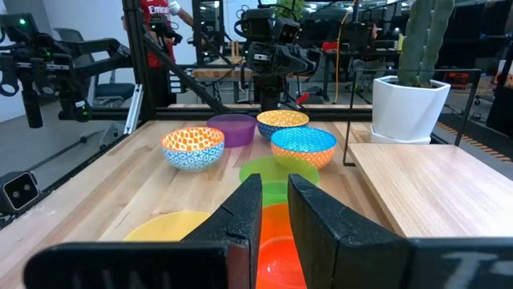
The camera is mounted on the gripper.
Operator: How far to the left or right of where the gripper is pointing is the yellow bowl at [166, 229]?
Robot: 11.3 centimeters left
Operator: In the eye-in-hand camera, how far vertically is the yellow bowl at [166, 229] from the gripper's approach line?
Robot: 14.0 centimeters down
Operator: how far till the fingertips are even with the yellow bowl at [166, 229]
Robot: approx. 15.3 centimeters
